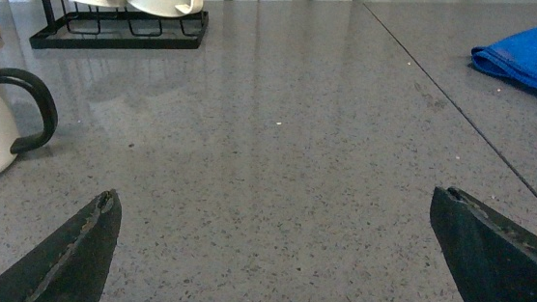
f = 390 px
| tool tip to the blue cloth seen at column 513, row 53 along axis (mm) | 305 |
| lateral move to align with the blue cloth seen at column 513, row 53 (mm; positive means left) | -287 |
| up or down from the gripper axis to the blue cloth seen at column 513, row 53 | down |
